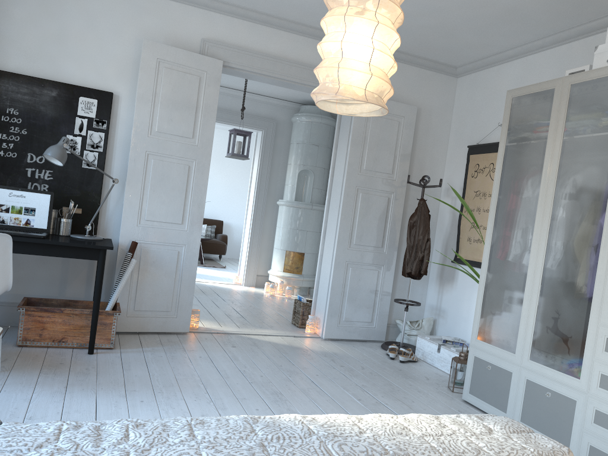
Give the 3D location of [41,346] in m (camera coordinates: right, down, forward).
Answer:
(-1.81, 0.75, 3.64)

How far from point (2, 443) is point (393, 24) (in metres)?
1.88

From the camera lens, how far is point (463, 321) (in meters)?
4.89

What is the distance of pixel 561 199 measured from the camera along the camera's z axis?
17.4 ft

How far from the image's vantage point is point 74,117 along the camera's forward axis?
4080 millimetres

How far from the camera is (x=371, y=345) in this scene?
5.03 meters

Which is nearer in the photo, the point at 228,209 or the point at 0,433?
the point at 0,433

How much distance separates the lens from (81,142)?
4109mm

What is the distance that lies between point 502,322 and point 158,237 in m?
3.70

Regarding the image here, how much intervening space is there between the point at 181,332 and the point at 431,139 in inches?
121

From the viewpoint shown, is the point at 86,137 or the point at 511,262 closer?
the point at 86,137

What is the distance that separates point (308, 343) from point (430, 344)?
1.09 meters

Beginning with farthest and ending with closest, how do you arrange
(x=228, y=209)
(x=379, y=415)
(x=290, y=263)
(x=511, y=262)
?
(x=228, y=209), (x=290, y=263), (x=511, y=262), (x=379, y=415)

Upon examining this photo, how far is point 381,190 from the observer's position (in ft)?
16.7

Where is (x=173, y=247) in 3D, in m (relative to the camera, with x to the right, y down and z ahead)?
(-1.09, 0.09, 4.39)

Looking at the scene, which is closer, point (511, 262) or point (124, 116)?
point (124, 116)

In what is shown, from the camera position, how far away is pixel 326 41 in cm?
204

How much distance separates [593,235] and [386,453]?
14.3 ft

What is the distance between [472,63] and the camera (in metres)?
5.04

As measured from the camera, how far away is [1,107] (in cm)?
390

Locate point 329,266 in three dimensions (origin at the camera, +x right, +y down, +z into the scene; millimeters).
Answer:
(248, 275, 5064)

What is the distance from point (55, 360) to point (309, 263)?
4.52m

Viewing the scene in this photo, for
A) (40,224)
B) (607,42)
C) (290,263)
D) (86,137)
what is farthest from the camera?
(290,263)
